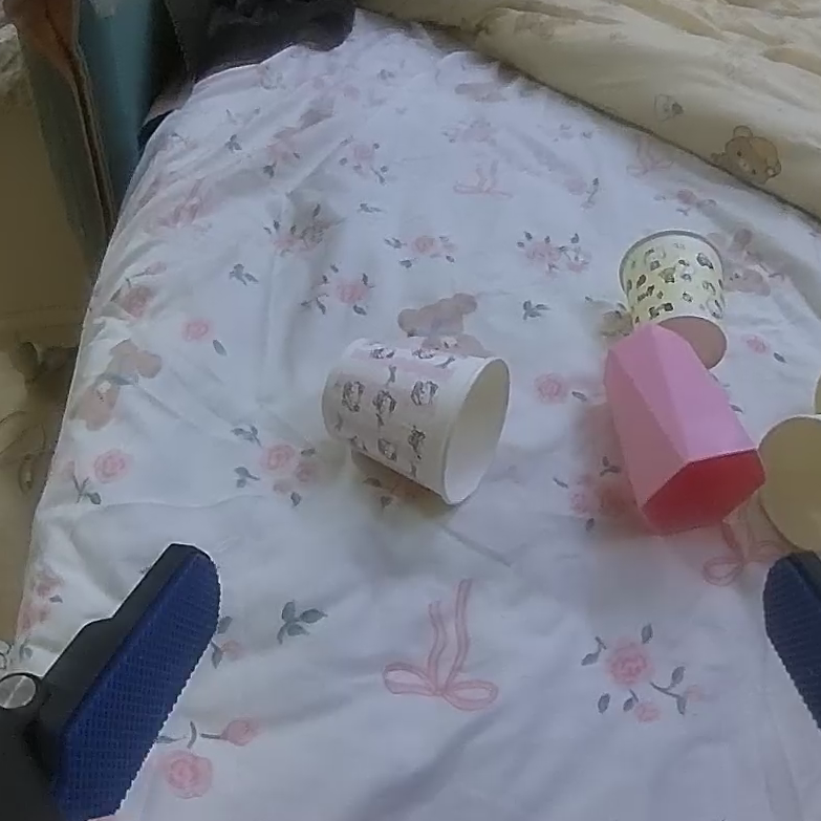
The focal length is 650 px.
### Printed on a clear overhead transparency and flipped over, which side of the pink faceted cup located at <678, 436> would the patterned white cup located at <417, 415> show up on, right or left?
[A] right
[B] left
A

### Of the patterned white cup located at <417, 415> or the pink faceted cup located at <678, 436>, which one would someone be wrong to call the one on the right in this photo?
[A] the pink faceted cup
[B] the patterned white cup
B

